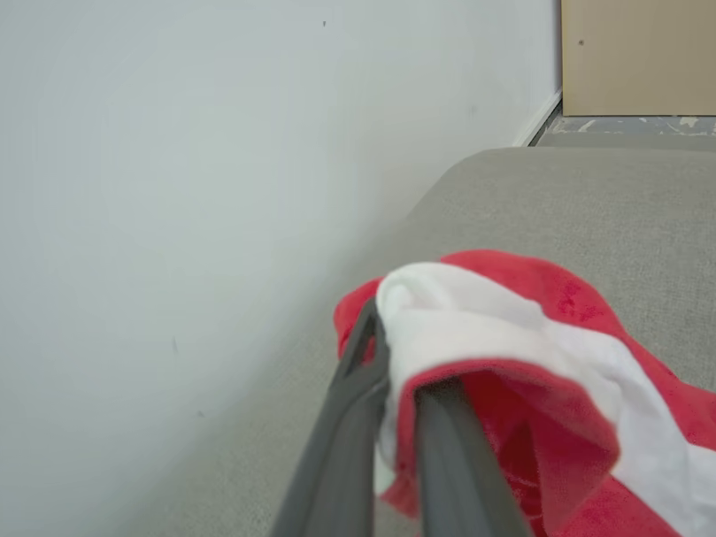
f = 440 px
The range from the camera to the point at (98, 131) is 34 cm.
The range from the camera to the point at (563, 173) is 51 cm.
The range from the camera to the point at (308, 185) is 50 cm.
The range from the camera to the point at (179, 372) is 44 cm.
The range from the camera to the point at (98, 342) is 38 cm.
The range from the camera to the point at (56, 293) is 35 cm.
